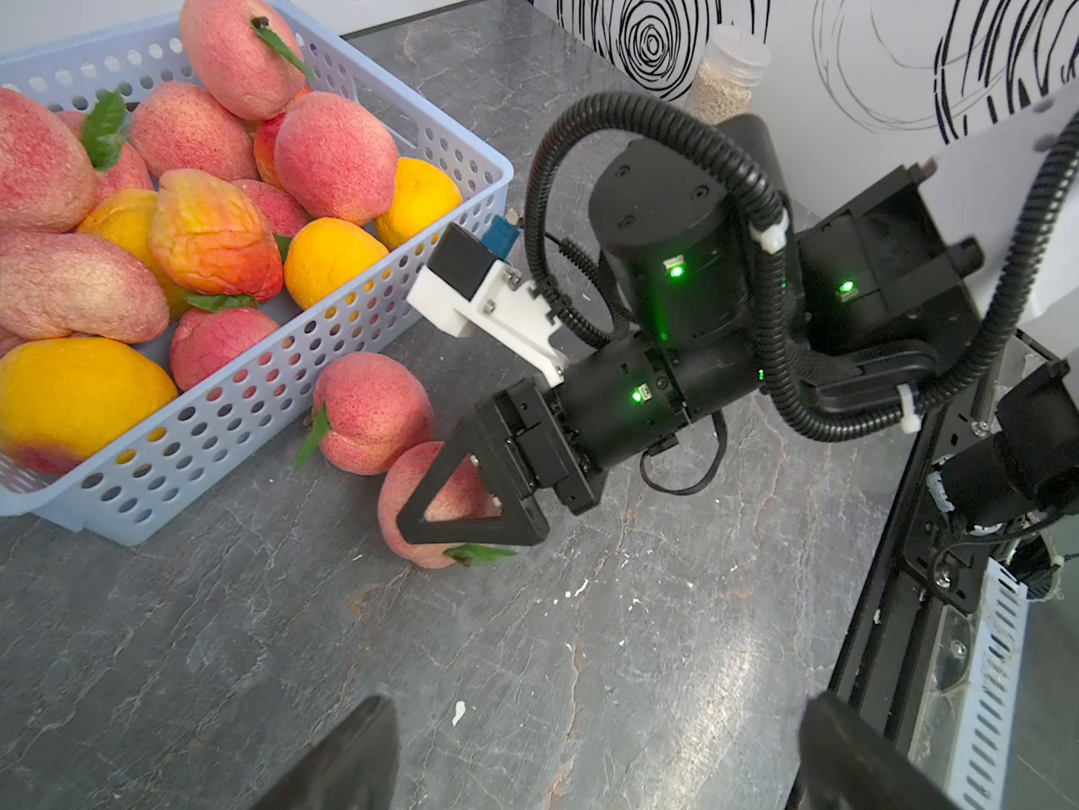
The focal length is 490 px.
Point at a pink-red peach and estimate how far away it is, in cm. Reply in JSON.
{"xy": [372, 397], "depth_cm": 28.0}
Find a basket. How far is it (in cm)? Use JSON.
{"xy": [126, 491], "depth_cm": 23.8}
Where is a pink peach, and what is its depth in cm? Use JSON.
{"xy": [218, 336], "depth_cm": 27.2}
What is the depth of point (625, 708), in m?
0.299
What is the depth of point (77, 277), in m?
0.235
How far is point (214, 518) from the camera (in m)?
0.287
